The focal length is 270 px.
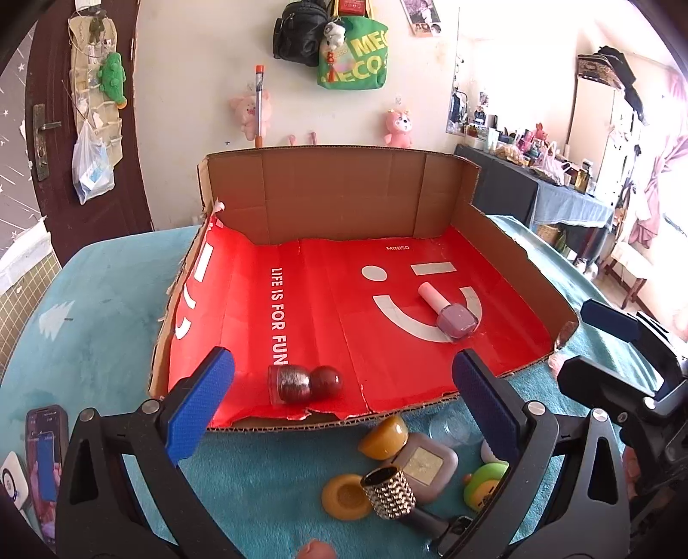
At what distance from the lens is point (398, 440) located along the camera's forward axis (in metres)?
0.15

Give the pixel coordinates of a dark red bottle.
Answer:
(303, 382)

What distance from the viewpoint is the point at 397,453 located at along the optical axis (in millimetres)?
149

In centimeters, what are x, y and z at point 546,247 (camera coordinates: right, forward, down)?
(42.4, 42.9, -5.5)

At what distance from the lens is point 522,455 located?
45 mm

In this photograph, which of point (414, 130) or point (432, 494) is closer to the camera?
point (432, 494)

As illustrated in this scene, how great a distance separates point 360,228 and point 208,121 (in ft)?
3.90

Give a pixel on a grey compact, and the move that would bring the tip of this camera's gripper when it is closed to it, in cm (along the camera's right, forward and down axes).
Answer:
(424,466), offset (5.6, 0.8, 9.4)

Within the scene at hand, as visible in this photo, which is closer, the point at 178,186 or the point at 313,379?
the point at 313,379

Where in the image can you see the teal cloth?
[107, 310]

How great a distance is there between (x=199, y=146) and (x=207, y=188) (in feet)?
3.78

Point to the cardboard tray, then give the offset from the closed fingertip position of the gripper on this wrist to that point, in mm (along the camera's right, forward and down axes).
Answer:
[520, 254], offset (208, 127, -58)

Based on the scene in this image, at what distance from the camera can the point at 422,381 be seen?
20.8 cm

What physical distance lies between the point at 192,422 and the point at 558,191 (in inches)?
57.39

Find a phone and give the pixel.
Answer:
(44, 451)

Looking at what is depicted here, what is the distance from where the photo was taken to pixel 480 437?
0.17 metres

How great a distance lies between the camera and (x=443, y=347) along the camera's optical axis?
0.789ft

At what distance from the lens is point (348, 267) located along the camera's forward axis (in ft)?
1.08

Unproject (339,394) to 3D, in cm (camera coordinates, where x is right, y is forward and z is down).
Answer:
(-0.1, 19.3, 9.4)

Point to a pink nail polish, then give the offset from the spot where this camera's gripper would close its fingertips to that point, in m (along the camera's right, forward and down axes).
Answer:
(449, 311), offset (0.109, 0.120, 0.003)

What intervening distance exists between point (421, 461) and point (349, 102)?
1.42 m

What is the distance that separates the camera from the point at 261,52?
885 mm

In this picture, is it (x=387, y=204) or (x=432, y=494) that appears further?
(x=387, y=204)
